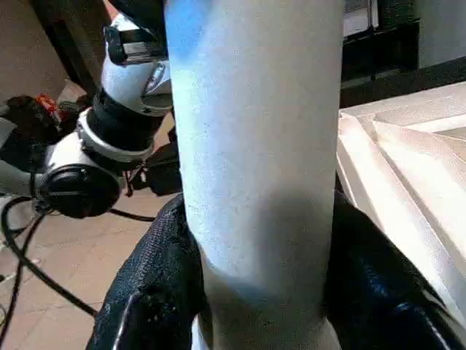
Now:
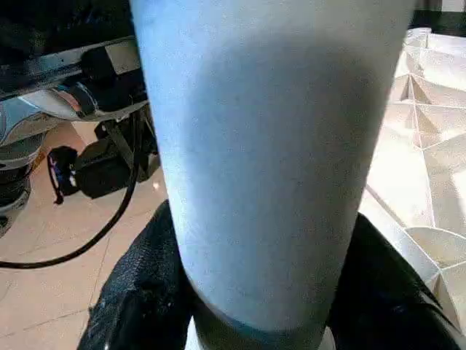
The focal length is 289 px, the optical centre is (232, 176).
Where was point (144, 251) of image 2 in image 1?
on the gripper
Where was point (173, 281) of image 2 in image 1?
on the gripper
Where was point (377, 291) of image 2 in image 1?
on the gripper
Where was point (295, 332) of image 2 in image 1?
on the gripper
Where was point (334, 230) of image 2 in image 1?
on the gripper
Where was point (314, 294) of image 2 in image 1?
on the gripper
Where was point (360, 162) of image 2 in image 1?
on the gripper
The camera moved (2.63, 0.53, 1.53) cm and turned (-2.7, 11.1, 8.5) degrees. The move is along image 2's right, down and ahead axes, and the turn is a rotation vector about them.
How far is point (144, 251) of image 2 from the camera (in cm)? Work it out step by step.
Same point in image 1: it moves with the camera, so can't triangulate
Depth by eye ≈ 7.0 cm
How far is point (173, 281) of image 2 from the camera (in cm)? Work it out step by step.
Same point in image 1: it moves with the camera, so can't triangulate
Depth by eye ≈ 6.7 cm
